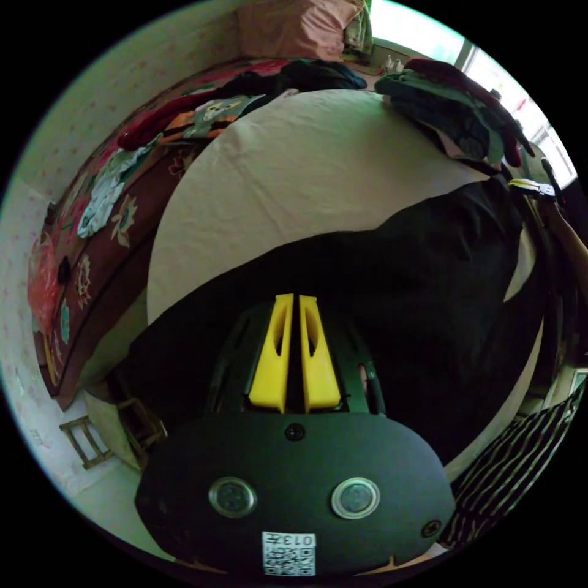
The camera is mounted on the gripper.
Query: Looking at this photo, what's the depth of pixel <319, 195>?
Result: roughly 19.4 cm
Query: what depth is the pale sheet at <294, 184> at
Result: roughly 19.7 cm
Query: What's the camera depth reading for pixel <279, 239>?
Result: roughly 19.0 cm
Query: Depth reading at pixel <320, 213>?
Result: roughly 19.2 cm
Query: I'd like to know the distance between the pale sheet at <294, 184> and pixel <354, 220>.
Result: roughly 9.2 cm
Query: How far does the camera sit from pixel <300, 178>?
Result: roughly 19.7 cm
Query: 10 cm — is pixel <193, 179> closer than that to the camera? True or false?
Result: false
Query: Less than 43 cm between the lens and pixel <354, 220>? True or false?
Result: true
